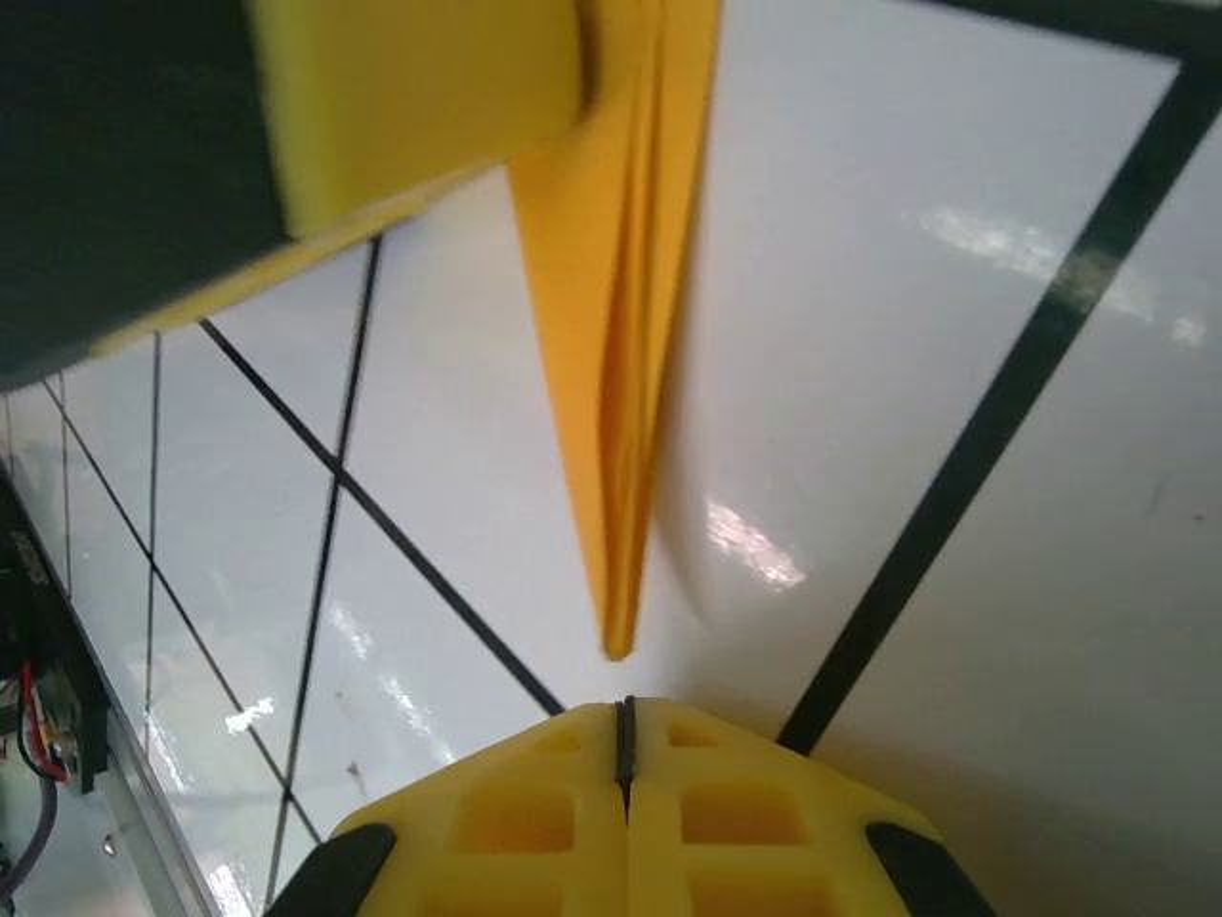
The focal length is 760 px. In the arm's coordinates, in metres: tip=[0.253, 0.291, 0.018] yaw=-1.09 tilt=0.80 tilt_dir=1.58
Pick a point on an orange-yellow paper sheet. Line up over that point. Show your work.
Orange-yellow paper sheet: at (604, 195)
Spot straight below the gripper: (670, 720)
Error right in the image ≈ -0.005 m
Error up in the image ≈ 0.066 m
Image right, in the arm's axes = (cos(yaw), sin(yaw)) = (cos(-1.09), sin(-1.09)) = (0.462, -0.887)
Image up, in the arm's axes = (-sin(yaw), cos(yaw)) = (0.887, 0.462)
Move = error right × image right + error up × image up = -0.005 × (0.462, -0.887) + 0.066 × (0.887, 0.462) = (0.056, 0.035) m
New position = tip + move = (0.253, 0.291) + (0.056, 0.035) = (0.309, 0.326) m
Length of the move = √(0.056² + 0.035²) = 0.066 m
Lined up before moving (within 0.02 m)? 0.066 ≥ 0.02, so no
